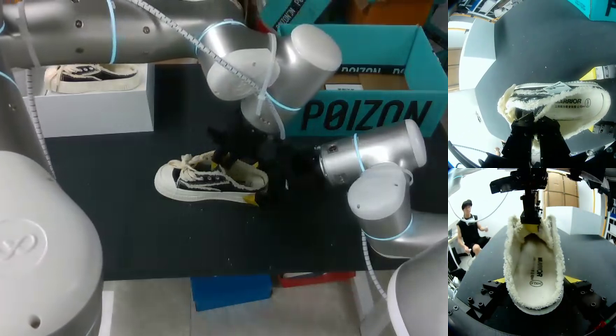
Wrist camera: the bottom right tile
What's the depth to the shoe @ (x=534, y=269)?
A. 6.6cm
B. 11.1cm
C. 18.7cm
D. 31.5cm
B.
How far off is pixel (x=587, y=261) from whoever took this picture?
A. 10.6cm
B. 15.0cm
B.
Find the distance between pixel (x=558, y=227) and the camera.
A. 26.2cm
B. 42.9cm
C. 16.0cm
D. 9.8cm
B.
